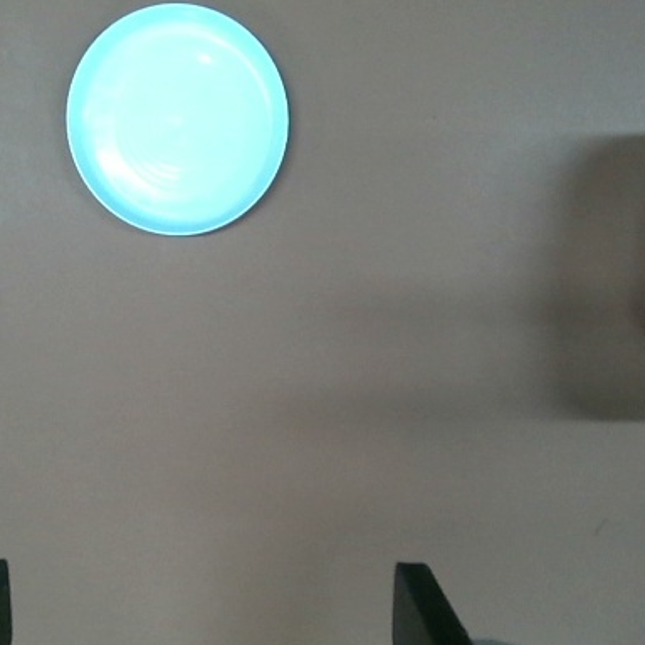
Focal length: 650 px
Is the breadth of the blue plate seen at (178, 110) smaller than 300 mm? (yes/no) yes
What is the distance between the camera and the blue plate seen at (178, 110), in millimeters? ~554 mm
